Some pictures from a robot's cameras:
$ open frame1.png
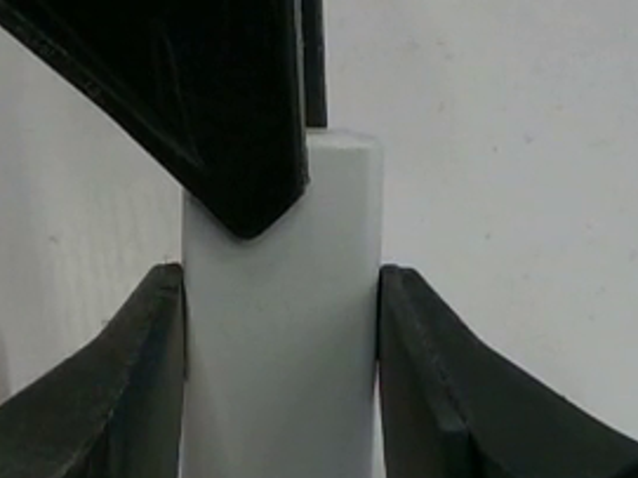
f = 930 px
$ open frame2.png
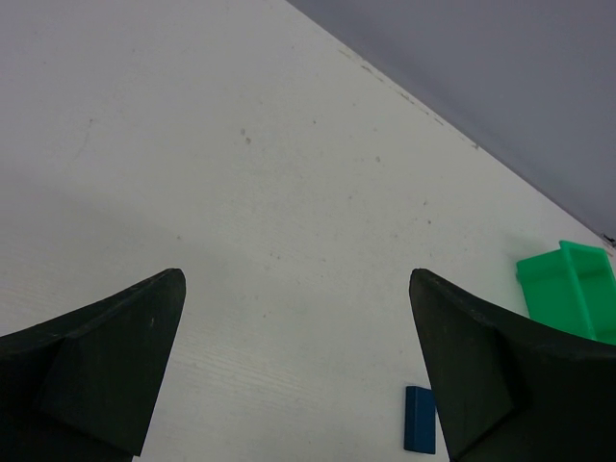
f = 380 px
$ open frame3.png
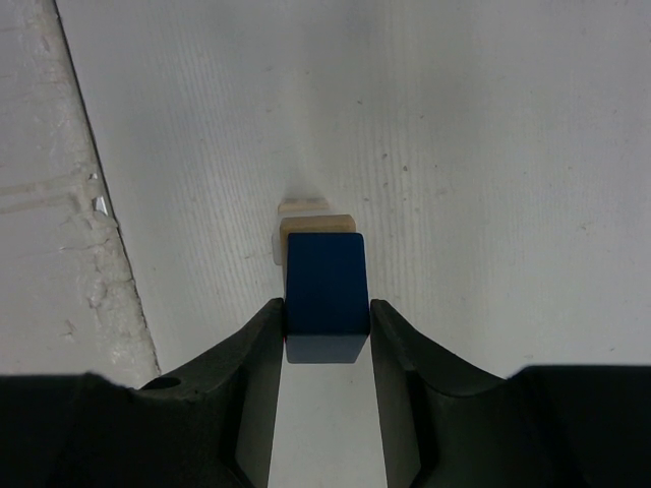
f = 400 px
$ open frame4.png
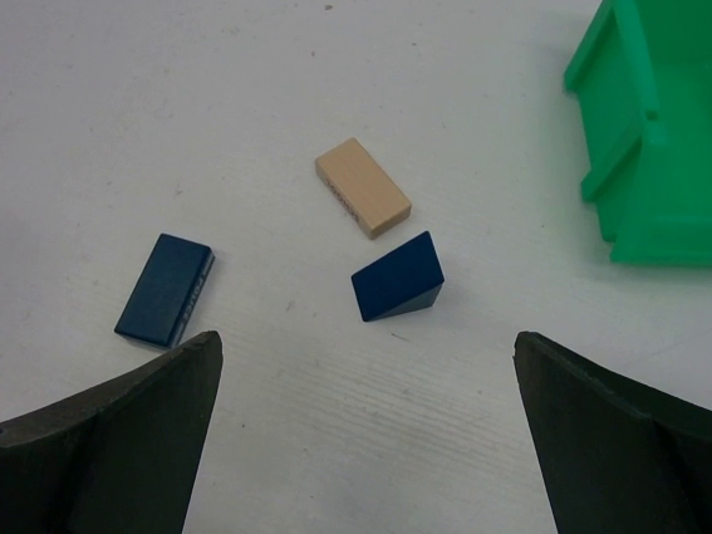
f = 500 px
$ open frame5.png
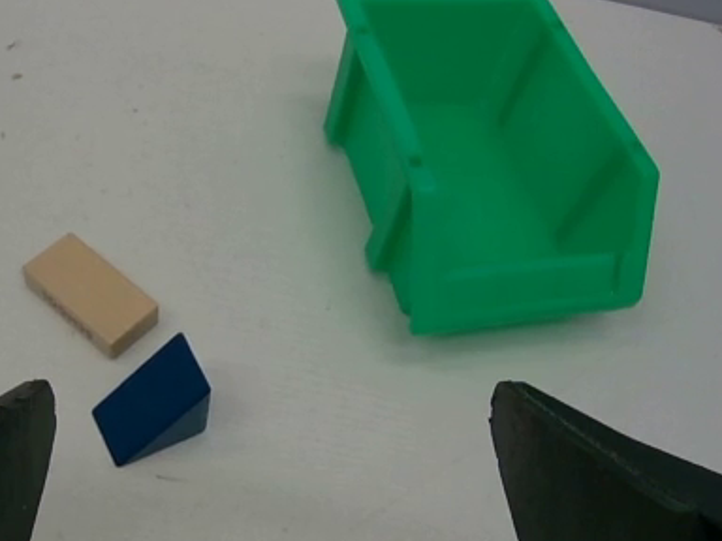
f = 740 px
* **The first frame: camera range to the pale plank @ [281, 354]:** 14.4 cm
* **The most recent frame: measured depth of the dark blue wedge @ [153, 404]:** 28.6 cm
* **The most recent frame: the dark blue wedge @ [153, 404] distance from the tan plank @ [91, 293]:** 6.5 cm
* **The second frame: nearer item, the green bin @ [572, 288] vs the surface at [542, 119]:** the green bin @ [572, 288]
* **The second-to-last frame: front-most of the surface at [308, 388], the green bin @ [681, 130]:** the surface at [308, 388]
